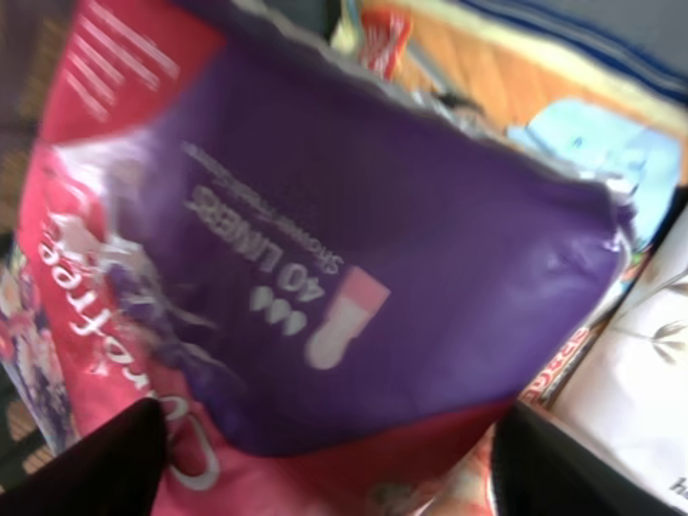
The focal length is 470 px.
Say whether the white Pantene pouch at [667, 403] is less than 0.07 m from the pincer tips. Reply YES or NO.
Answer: NO
